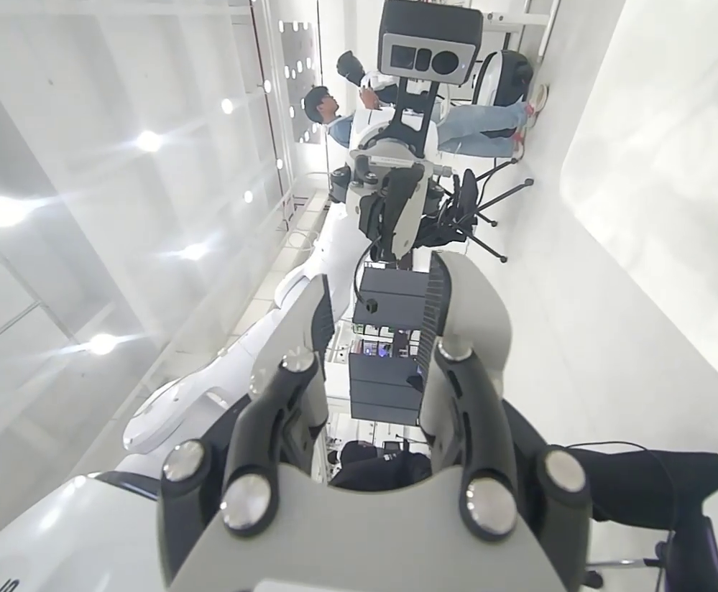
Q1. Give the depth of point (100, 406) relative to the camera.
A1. 3.82 meters

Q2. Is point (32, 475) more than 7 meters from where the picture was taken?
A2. no

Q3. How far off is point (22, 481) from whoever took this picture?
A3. 3.28 meters

